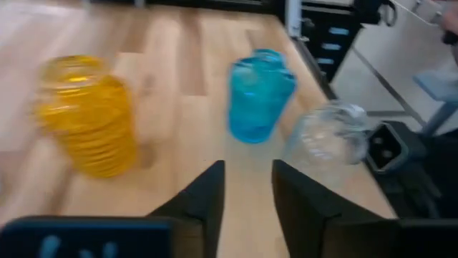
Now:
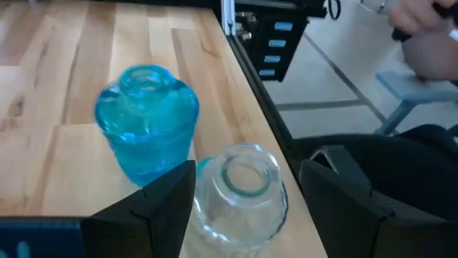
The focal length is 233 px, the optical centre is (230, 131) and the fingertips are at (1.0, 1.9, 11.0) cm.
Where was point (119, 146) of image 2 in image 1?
[242, 101]
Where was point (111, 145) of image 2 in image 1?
[233, 101]
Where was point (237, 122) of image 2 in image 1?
[306, 105]
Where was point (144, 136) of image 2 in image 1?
[259, 95]
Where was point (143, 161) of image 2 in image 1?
[253, 116]
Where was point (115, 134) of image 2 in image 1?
[241, 91]
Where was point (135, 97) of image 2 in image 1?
[258, 68]
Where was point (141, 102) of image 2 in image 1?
[260, 72]
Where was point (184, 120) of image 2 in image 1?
[286, 88]
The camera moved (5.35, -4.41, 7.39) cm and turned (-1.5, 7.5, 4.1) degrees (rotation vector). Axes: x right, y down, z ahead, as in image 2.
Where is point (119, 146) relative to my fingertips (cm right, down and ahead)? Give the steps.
In image 1: (242, 101)
Lens distortion: small
Corrected for the turn = (242, 101) rotated by (1.5, -7.5, -4.1) degrees = (209, 95)
Shift in x = 209 - 119 = 90 px
Pixels from centre = 209 - 230 = -21 px
Depth = (focal length * move right - pixels from centre * move ahead) / shift = (233 * 5.35 - (-21) * 7.39) / 90 = (1246.55 - (-155.19)) / 90 = 1401.74 / 90 = 15.6 cm
Right of the camera = (x - centre x) * depth / focal length = (119 - 230) * 15.6 / 233 = -7.4 cm
Down from the camera = (y - centre y) * depth / focal length = (146 - 131) * 15.6 / 233 = 1.0 cm
From the fingertips = (right, down, depth) - fingertips = (-7.4, 1.0, 15.6) - (1.0, 1.9, 11.0) = (-8.4, -0.9, 4.6) cm
Between the fingers? no
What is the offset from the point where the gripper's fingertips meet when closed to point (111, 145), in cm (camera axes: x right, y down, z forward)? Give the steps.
In image 1: (233, 101)
Lens distortion: small
Corrected for the turn = (233, 101) rotated by (1.5, -7.5, -4.1) degrees = (200, 95)
Shift in x = 200 - 111 = 89 px
Pixels from centre = 200 - 230 = -30 px
Depth = (focal length * move right - pixels from centre * move ahead) / shift = (233 * 5.35 - (-30) * 7.39) / 89 = (1246.55 - (-221.7)) / 89 = 1468.25 / 89 = 16.5 cm
Right of the camera = (x - centre x) * depth / focal length = (111 - 230) * 16.5 / 233 = -8.4 cm
Down from the camera = (y - centre y) * depth / focal length = (145 - 131) * 16.5 / 233 = 1.0 cm
From the fingertips = (right, down, depth) - fingertips = (-8.4, 1.0, 16.5) - (1.0, 1.9, 11.0) = (-9.4, -0.9, 5.5) cm
Between the fingers? no
